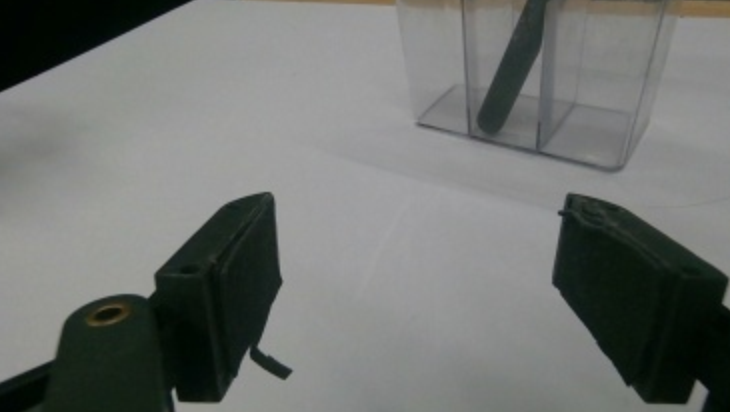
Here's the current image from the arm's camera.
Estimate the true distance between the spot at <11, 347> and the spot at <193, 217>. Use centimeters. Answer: 10.2
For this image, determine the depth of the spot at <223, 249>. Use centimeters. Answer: 7.6
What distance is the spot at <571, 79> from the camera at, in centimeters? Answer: 19.5
